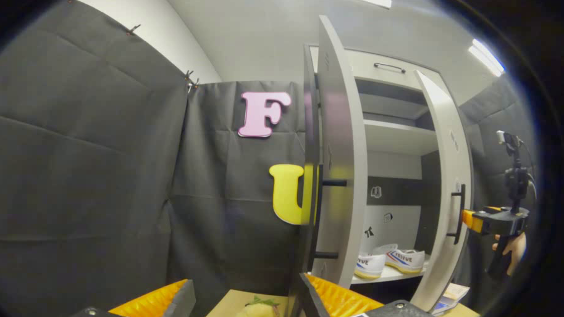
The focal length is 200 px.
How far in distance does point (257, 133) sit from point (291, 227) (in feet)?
1.900

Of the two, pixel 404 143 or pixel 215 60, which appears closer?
pixel 404 143

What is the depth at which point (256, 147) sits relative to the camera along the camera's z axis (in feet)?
3.363

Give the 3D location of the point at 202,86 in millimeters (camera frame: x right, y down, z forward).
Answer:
(-496, -562, 1166)

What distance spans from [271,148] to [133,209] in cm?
74.7

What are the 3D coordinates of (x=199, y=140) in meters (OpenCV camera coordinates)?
(-0.448, -0.119, 1.016)

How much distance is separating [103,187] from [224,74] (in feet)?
9.624

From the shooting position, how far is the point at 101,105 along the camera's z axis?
0.481 metres

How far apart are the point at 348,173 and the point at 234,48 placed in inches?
108.52

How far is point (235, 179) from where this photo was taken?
96.8 centimetres

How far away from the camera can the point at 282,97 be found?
1.121 metres

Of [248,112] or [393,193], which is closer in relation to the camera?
[393,193]

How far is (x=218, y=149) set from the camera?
101.5cm

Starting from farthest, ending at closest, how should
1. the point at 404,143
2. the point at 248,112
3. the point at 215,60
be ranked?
the point at 215,60 > the point at 248,112 > the point at 404,143

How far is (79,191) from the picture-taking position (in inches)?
14.65

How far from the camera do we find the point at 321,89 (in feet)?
1.484

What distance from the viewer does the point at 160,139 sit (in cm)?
86.1

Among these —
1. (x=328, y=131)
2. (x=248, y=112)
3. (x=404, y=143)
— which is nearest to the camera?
(x=328, y=131)

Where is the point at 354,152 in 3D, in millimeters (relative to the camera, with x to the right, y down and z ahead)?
(83, -9, 217)

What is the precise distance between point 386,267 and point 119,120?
1.137 meters

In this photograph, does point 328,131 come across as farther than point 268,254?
No

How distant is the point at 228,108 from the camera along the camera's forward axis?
43.46 inches

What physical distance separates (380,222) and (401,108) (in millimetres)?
524
